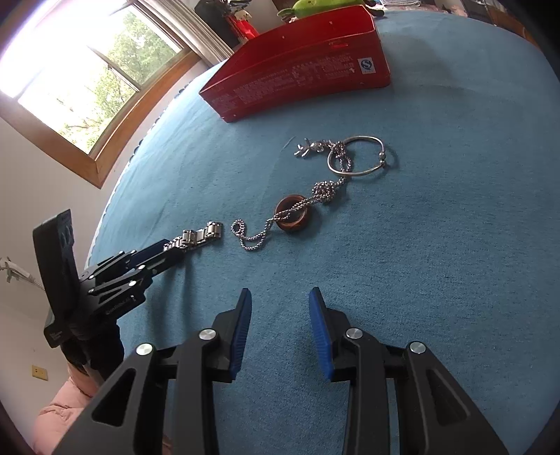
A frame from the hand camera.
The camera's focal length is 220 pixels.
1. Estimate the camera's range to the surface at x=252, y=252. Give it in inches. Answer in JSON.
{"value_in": 6.8}
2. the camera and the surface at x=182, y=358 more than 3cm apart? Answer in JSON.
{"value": true}
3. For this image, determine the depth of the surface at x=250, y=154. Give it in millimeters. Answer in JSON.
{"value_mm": 222}
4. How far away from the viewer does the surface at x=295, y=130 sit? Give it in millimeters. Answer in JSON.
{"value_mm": 203}
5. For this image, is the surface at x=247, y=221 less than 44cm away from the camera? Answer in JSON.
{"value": true}
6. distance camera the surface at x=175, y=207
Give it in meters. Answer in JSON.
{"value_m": 0.261}
